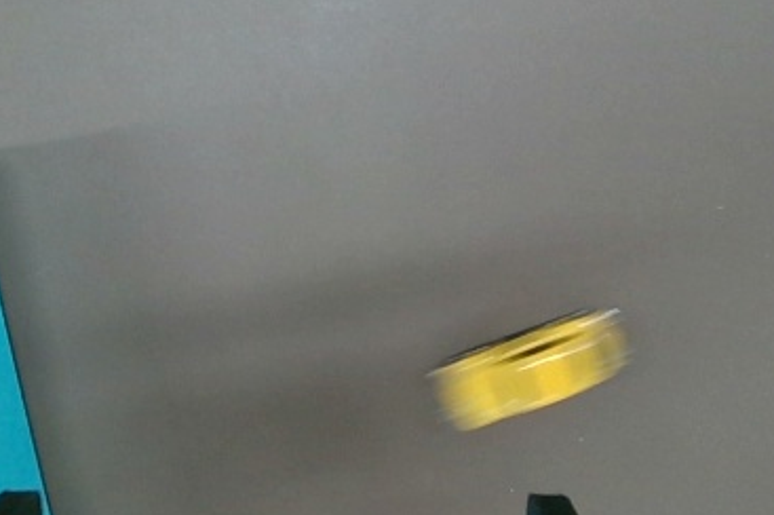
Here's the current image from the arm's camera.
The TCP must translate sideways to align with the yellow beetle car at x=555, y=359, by 146 millimeters to the right.
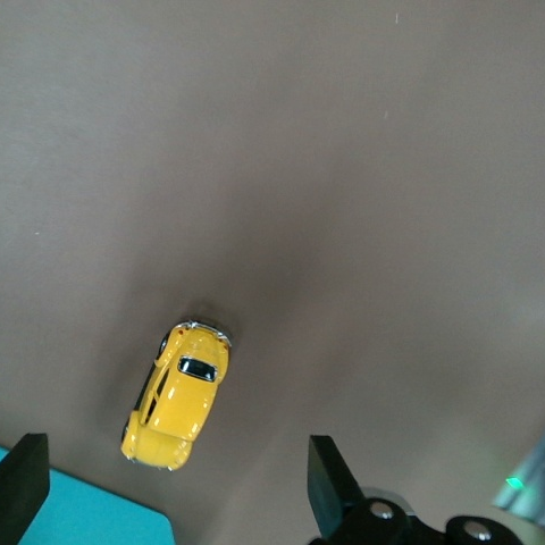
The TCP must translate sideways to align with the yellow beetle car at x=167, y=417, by 13 millimeters to the left.
